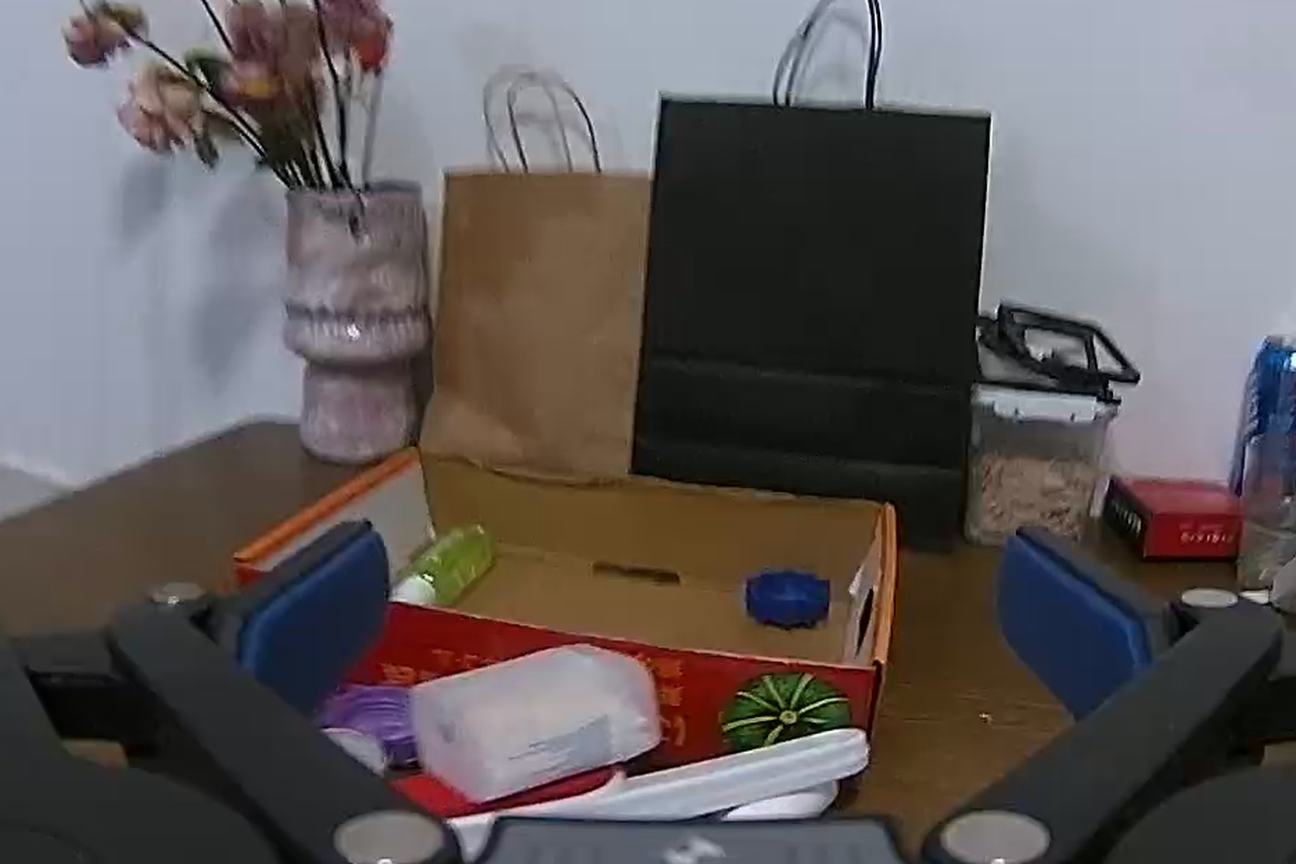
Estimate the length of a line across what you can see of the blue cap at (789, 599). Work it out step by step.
Actual span ≈ 5.4 cm
Edge pixels: (743, 599), (832, 599)
Apparent span = 832 − 743 = 89 px
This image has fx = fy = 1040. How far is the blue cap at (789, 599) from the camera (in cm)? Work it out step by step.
Distance = focal length × actual span / apparent span = 1040 × 5.4 / 89 = 63.1 cm
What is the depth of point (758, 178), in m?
0.757
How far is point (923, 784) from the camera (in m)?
0.444
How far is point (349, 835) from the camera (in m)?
0.056
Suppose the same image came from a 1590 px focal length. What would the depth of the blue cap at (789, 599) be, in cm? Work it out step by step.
Distance = focal length × actual span / apparent span = 1590 × 5.4 / 89 = 96.5 cm
